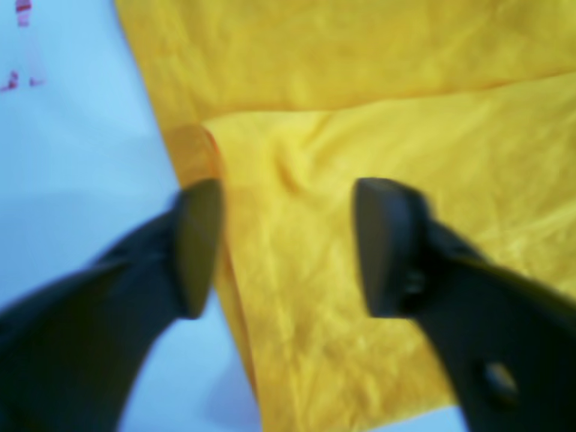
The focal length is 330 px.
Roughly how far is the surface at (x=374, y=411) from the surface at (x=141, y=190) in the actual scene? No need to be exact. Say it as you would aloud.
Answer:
one hundred eighty millimetres
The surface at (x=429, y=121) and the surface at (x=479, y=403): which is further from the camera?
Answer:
the surface at (x=429, y=121)
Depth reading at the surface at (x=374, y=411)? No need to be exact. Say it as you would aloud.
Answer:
one hundred eighty-one millimetres
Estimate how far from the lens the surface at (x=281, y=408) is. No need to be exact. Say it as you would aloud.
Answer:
one hundred eighty-five millimetres
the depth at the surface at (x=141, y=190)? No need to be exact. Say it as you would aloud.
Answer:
one hundred eighty-four millimetres
